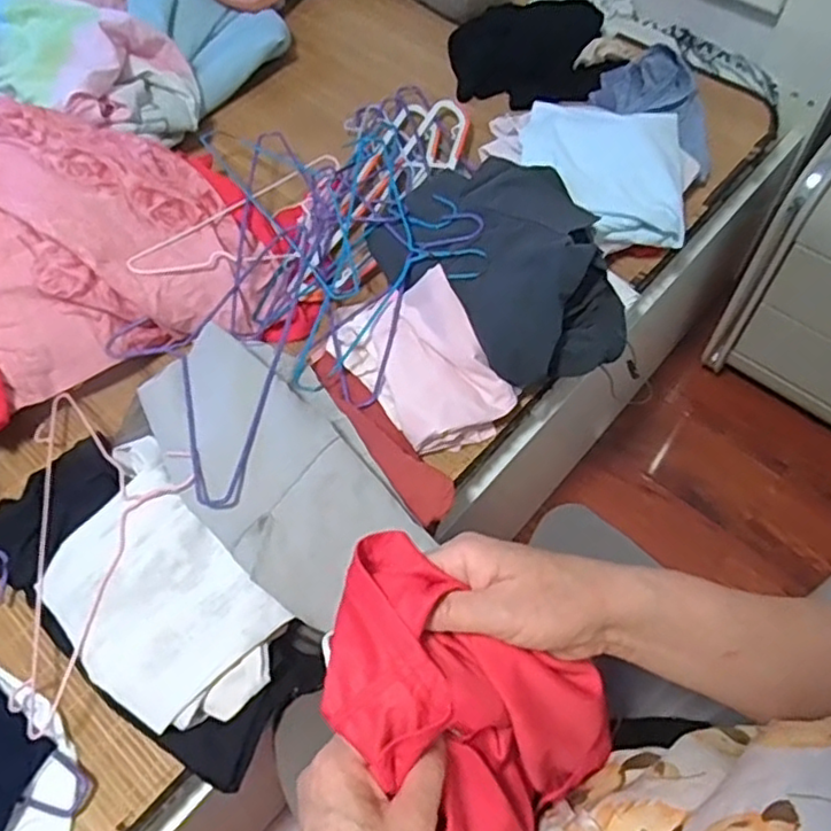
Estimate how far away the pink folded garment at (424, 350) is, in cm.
81.3
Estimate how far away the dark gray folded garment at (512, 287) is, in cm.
85.9
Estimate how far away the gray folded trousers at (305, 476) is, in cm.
70.3
